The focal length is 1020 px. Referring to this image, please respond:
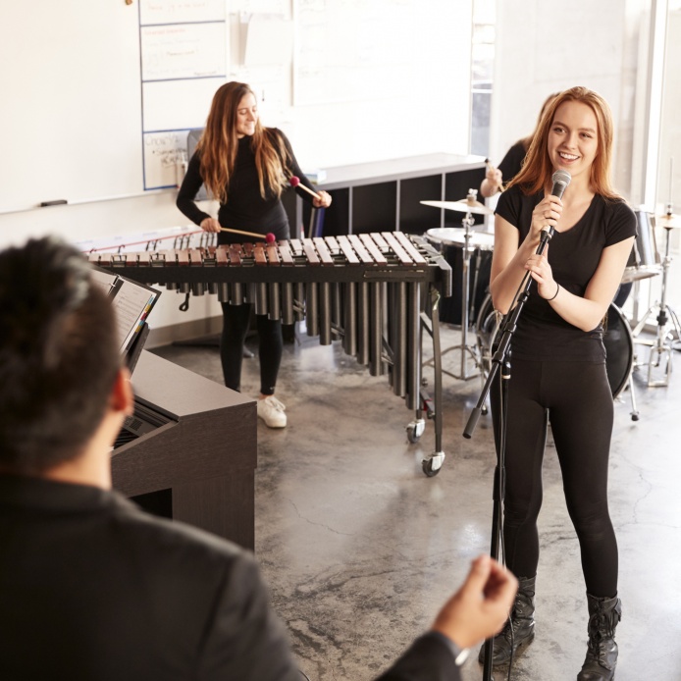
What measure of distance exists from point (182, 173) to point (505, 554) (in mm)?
3661

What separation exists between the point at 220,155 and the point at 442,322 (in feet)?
7.04

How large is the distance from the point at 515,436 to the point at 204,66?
3.84 m

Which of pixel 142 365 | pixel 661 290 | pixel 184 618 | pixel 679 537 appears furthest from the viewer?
pixel 661 290

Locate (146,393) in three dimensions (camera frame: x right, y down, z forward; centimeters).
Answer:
(-53, 15, 277)

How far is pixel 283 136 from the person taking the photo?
506 cm

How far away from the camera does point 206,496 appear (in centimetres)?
278

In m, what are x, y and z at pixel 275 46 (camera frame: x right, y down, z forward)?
(-0.40, -1.79, 6.20)

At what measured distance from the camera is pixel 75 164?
552 cm

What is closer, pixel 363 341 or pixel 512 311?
pixel 512 311

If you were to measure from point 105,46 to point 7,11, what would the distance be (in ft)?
1.83

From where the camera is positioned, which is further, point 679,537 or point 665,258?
point 665,258

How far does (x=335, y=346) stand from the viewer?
6.43 m

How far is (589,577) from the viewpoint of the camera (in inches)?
115

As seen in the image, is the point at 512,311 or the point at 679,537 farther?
the point at 679,537

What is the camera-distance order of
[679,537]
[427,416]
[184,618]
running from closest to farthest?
[184,618] < [679,537] < [427,416]

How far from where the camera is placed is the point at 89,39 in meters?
5.42

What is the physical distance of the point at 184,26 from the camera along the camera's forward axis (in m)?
5.80

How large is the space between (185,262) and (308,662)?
1.84 m

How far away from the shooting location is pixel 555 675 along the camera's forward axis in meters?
3.04

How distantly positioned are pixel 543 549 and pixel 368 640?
2.96 ft

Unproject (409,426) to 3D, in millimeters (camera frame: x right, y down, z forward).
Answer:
(328, 407, 4820)

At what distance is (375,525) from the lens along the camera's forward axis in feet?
13.2
